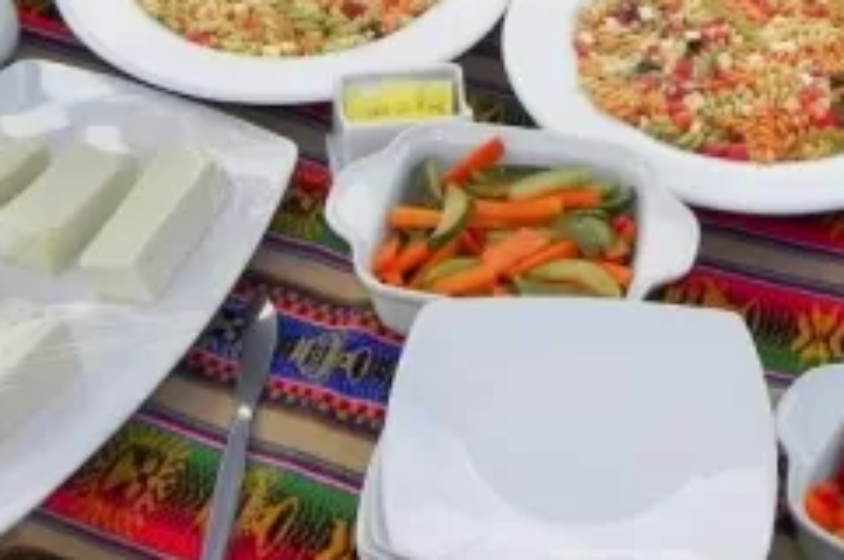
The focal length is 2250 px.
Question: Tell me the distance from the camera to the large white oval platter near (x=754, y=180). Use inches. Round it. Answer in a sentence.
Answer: The camera is 52 inches from the large white oval platter near (x=754, y=180).

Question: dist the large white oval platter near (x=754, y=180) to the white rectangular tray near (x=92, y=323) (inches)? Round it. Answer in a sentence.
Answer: I'd say 15 inches.

